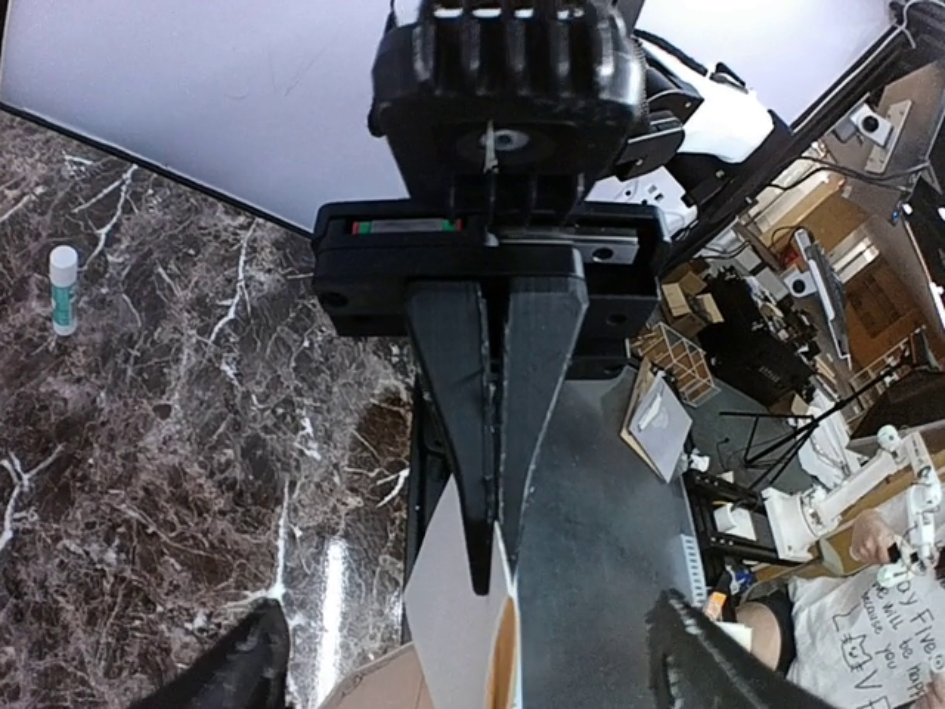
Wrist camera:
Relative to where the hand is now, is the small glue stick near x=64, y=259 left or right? Pretty sure it's left.
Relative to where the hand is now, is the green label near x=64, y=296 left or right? Pretty sure it's left.
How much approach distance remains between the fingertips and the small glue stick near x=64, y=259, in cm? 24.1 cm in the pointing direction.
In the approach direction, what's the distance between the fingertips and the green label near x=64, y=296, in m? 0.245 m.
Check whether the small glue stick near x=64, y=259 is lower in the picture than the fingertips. No.
